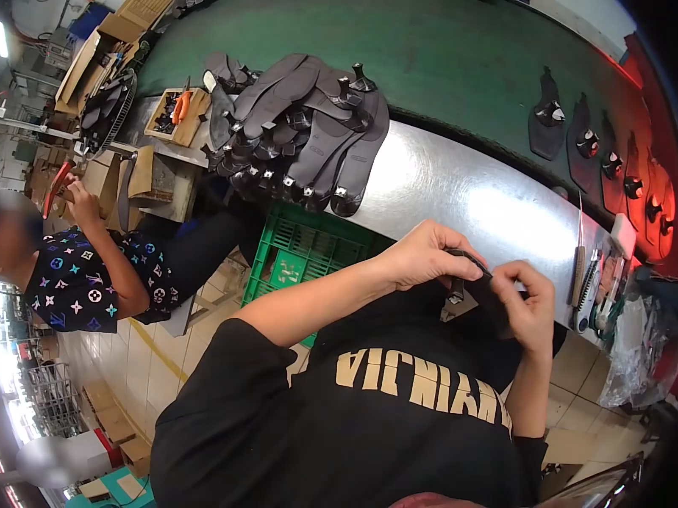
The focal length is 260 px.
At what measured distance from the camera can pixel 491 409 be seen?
20.6 centimetres

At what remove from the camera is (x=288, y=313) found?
30.7 cm

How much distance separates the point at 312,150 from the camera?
16.17 inches

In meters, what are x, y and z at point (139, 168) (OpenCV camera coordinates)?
(-0.587, -0.262, 0.574)

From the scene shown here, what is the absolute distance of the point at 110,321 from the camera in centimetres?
41.9

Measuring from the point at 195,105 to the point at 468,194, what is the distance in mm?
636

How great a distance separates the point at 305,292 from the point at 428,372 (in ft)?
0.55

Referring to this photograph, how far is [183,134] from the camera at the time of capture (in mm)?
513

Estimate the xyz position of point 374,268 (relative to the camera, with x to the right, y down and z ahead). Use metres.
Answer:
(0.039, 0.016, 0.285)

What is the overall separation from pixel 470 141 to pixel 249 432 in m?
0.50

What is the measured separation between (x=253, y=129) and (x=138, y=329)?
256.1 centimetres

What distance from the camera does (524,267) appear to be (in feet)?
0.79

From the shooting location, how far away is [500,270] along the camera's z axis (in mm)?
261

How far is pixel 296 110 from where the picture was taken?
0.41 metres

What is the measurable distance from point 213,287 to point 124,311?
1.02 meters

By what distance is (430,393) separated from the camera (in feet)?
0.71

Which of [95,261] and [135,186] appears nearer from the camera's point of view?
[95,261]

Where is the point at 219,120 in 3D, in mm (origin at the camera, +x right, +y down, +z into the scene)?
(-272, -317, 508)

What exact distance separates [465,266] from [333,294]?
0.15 meters
